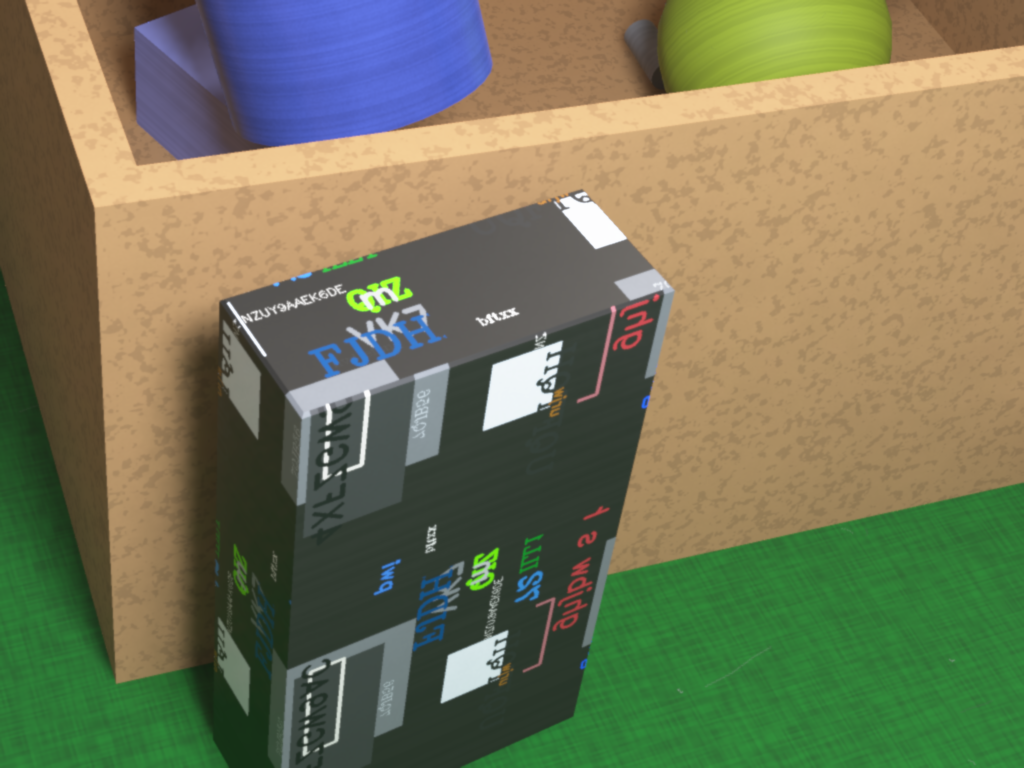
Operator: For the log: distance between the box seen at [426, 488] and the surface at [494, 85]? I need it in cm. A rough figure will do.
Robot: 34 centimetres
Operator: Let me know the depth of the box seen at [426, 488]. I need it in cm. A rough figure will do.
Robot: 43 centimetres
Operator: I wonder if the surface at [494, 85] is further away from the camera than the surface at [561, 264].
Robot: yep
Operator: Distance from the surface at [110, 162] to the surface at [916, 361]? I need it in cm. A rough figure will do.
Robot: 25 centimetres
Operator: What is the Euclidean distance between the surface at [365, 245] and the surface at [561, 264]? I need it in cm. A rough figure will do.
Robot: 5 centimetres
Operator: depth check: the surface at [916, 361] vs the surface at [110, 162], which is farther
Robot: the surface at [916, 361]
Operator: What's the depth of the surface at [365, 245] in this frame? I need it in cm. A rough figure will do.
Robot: 45 centimetres
